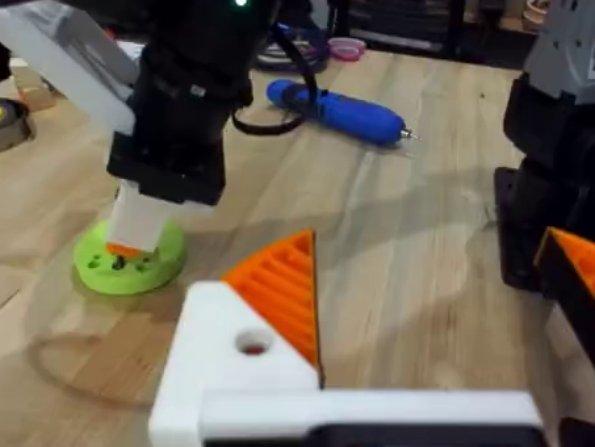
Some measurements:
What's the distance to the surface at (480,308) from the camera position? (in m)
0.389 m
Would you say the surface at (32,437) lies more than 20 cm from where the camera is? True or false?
true
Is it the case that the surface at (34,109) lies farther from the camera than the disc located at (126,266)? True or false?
true
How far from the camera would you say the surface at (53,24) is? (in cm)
24.7 cm
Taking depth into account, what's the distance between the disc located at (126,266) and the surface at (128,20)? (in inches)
8.1 in
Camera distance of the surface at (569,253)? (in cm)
16.9 cm
